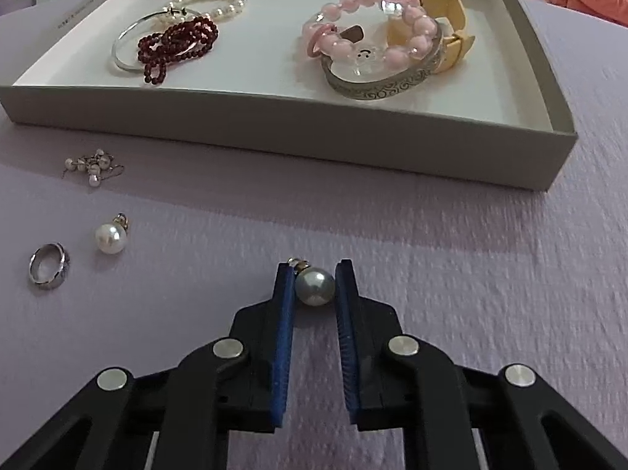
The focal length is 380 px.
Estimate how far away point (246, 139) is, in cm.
16.2
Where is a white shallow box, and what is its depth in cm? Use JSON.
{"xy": [204, 106], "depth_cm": 14.9}
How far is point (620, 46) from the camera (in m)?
0.237
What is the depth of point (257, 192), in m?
0.154
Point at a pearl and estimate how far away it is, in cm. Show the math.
Location: (314, 283)
Opposite edges: (314, 267), (314, 306)
Span in pixels = 306 - 267 = 39 px
Actual span ≈ 1.3 cm
Distance = focal length · actual span / span in pixels = 380 · 1.3 / 39 = 12.7 cm
